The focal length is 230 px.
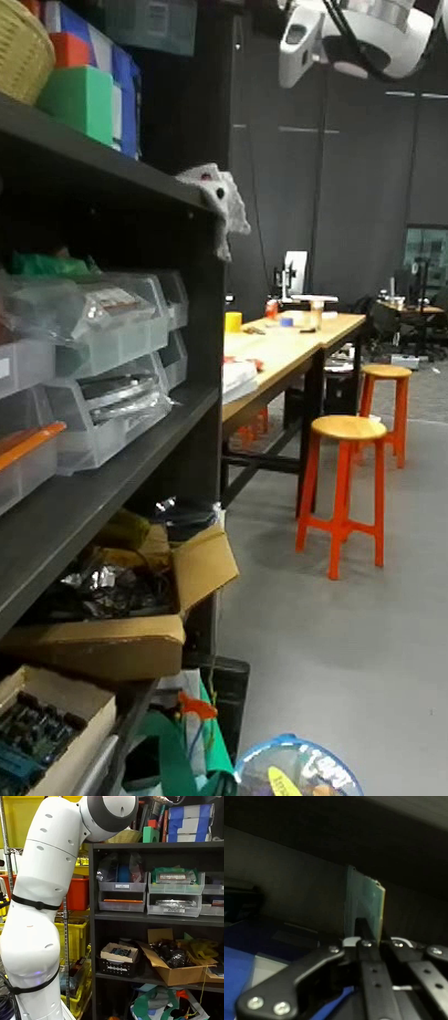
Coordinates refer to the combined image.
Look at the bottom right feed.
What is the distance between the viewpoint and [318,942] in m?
0.399

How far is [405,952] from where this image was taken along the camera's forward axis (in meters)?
0.119

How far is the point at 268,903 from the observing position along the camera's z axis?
50.2 centimetres

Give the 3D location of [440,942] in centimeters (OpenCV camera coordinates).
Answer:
(24.6, 8.2, 54.7)

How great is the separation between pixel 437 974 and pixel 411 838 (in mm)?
124

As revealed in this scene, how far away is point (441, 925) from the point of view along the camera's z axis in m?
0.546

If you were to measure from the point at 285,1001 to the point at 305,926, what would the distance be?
0.431 meters

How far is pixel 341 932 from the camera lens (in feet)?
1.709

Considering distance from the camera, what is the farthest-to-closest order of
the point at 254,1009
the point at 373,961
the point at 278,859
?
the point at 278,859 > the point at 373,961 > the point at 254,1009

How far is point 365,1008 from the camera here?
0.074 metres

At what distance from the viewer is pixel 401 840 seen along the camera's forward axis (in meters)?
0.200

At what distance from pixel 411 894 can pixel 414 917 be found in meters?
0.053

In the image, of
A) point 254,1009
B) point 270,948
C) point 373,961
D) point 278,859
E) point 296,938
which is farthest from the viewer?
point 278,859

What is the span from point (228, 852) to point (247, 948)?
304 mm

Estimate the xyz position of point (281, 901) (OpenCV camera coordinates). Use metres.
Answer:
(-0.122, -0.016, 0.505)

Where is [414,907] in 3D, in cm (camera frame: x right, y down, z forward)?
(18.2, 0.0, 53.9)

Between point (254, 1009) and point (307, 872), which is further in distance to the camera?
point (307, 872)

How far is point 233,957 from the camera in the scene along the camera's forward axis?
9.88 inches

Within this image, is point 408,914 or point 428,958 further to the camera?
point 408,914

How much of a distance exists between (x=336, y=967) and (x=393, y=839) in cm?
13.6

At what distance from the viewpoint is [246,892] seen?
0.397 metres

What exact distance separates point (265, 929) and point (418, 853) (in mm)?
266
